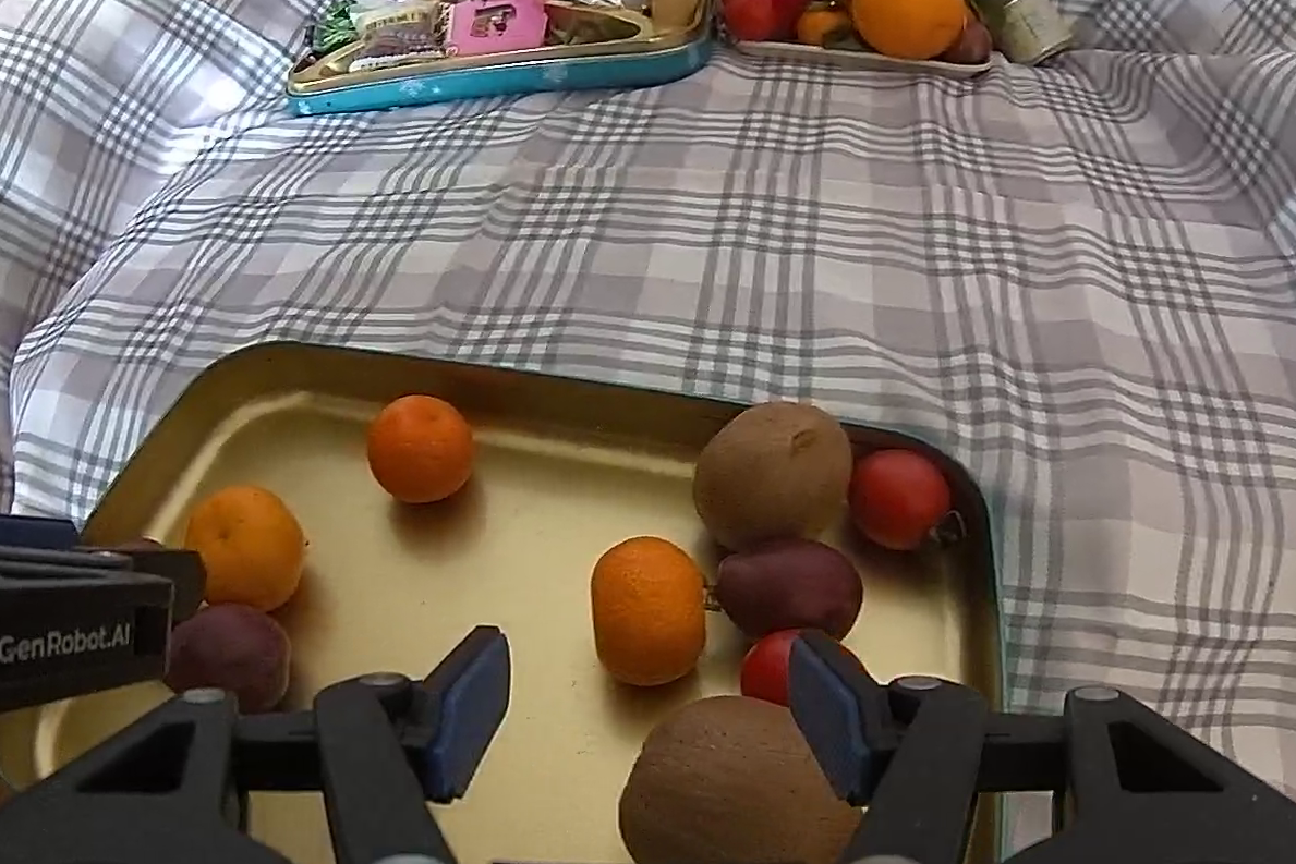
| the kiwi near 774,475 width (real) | 2.1 inches |
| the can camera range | 19.5 inches |
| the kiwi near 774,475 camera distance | 9.7 inches |
